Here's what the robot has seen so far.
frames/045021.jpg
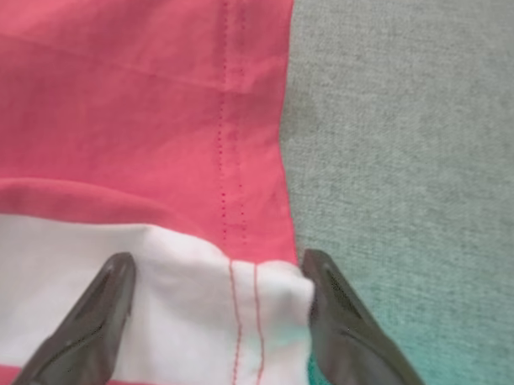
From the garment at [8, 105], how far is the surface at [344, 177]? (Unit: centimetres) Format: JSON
{"answer_cm": 9.4}
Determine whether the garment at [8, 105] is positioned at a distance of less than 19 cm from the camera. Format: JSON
{"answer": true}
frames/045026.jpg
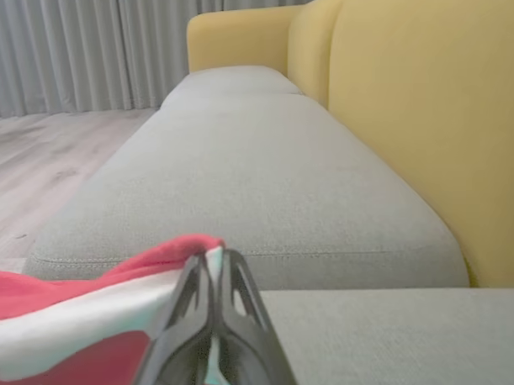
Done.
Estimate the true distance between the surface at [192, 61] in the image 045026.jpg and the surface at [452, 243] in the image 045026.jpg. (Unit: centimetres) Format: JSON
{"answer_cm": 244.6}
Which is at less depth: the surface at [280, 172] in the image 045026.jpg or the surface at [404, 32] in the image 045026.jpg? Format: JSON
{"answer": "surface at [280, 172] in the image 045026.jpg"}
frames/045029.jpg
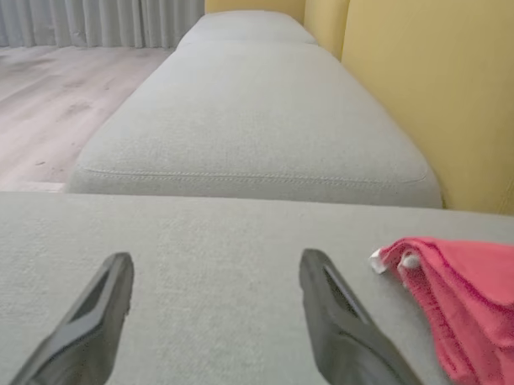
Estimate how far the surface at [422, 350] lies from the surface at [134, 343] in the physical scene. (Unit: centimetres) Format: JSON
{"answer_cm": 17.3}
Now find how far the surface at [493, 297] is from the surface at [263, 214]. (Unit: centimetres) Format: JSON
{"answer_cm": 22.0}
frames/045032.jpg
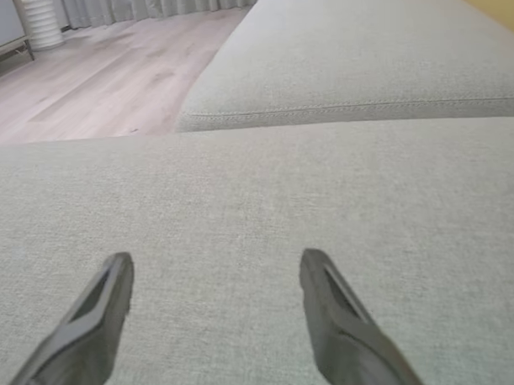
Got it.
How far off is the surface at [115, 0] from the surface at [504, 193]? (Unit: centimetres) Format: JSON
{"answer_cm": 405.1}
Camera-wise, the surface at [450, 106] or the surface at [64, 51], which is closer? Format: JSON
{"answer": "surface at [450, 106]"}
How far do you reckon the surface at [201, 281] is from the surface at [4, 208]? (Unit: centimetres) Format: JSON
{"answer_cm": 20.4}
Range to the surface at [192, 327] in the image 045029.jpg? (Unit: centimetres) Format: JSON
{"answer_cm": 24.9}
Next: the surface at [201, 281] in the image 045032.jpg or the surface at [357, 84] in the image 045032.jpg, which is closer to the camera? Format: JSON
{"answer": "surface at [201, 281] in the image 045032.jpg"}
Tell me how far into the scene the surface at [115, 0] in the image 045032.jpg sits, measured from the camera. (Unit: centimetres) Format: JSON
{"answer_cm": 368.4}
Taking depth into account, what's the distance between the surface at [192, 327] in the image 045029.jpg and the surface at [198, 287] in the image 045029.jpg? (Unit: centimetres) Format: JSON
{"answer_cm": 3.9}
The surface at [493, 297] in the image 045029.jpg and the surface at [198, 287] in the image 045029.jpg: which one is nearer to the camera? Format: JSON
{"answer": "surface at [493, 297] in the image 045029.jpg"}
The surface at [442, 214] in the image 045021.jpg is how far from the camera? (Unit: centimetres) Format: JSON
{"answer_cm": 11.9}
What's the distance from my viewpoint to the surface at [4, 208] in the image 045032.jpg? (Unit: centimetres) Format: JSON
{"answer_cm": 32.3}
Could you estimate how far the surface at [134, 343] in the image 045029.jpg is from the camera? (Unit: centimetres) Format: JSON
{"answer_cm": 23.3}
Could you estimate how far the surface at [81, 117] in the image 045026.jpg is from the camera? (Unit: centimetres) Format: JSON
{"answer_cm": 330.2}
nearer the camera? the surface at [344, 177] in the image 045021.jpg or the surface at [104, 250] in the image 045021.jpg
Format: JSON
{"answer": "surface at [104, 250] in the image 045021.jpg"}
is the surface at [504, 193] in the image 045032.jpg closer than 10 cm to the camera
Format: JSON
{"answer": false}
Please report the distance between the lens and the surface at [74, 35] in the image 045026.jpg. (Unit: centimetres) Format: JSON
{"answer_cm": 339.3}
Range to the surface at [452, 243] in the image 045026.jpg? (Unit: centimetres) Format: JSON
{"answer_cm": 51.6}
